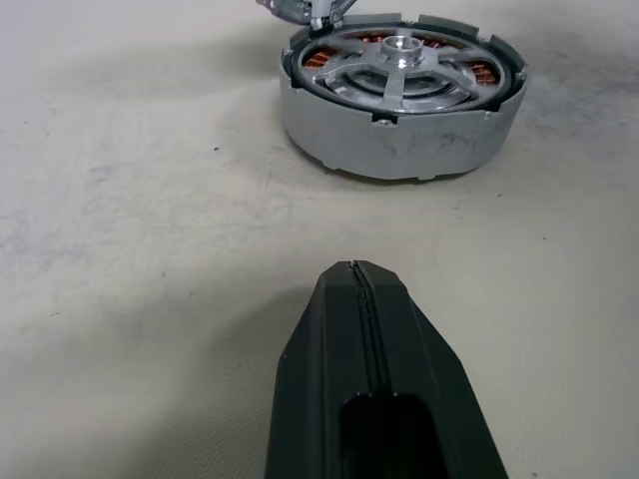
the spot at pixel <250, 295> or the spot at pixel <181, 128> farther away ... the spot at pixel <181, 128>
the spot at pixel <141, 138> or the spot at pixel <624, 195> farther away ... the spot at pixel <141, 138>
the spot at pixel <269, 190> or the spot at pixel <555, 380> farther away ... the spot at pixel <269, 190>
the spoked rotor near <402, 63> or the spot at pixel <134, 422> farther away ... the spoked rotor near <402, 63>
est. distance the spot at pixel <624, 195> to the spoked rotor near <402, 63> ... 10 centimeters
